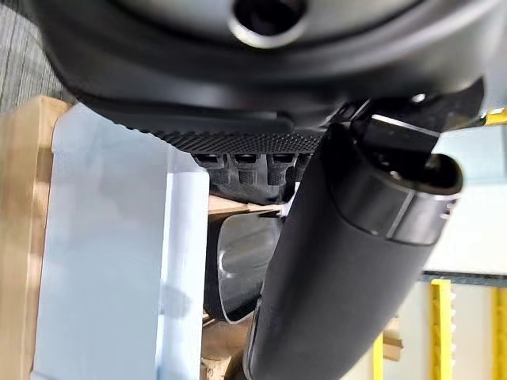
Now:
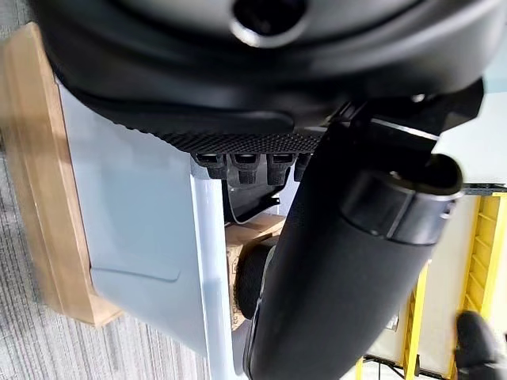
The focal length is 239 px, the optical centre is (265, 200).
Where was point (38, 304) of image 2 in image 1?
out of view
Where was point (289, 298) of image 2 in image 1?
on the gripper
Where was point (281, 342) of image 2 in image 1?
on the gripper
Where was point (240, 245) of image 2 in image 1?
[222, 354]
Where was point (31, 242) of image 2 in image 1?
out of view
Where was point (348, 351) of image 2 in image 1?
on the gripper
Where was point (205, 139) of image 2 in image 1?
on the gripper
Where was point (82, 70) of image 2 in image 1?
on the gripper
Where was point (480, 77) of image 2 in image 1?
on the gripper
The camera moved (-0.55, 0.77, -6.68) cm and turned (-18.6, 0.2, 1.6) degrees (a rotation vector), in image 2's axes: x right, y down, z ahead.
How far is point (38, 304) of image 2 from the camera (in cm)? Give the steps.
Same point in image 1: out of view, so can't triangulate
Depth ≈ 49.3 cm
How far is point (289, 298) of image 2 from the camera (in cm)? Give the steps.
Same point in image 1: it moves with the camera, so can't triangulate
Depth ≈ 7.8 cm
